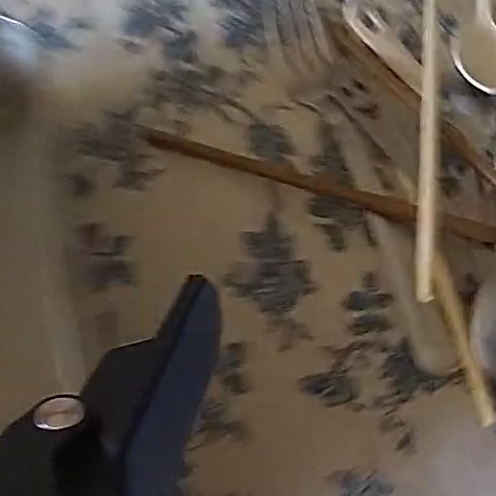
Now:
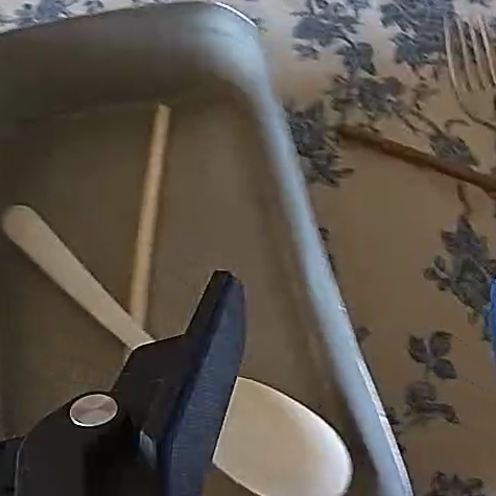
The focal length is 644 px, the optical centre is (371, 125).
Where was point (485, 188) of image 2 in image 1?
[290, 183]
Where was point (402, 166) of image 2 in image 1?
[205, 165]
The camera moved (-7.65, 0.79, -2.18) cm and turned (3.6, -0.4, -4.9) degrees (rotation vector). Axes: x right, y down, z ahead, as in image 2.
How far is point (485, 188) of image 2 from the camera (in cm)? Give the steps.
Match in image 1: (290, 183)
Lens distortion: small
Without the rotation = (290, 183) rotated by (-3.6, 0.4, 4.9) degrees = (288, 217)
Disparity in x = 288 − 485 = -197 px
Pixels from centre = 288 − 371 = -83 px
Depth = (focal length × move right − pixels from centre × move ahead) / disparity = (644 × (-7.65) − (-83) × (-2.18)) / (-197) = (-4926.6 − 180.94) / (-197) = -5107.54 / (-197) = 25.9 cm
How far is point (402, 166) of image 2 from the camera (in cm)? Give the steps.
Match in image 1: (205, 165)
Lens distortion: small
Without the rotation = (205, 165) rotated by (-3.6, 0.4, 4.9) degrees = (204, 191)
Disparity in x = 204 − 402 = -198 px
Pixels from centre = 204 − 371 = -167 px
Depth = (focal length × move right − pixels from centre × move ahead) / disparity = (644 × (-7.65) − (-167) × (-2.18)) / (-198) = (-4926.6 − 364.06) / (-198) = -5290.66 / (-198) = 26.7 cm
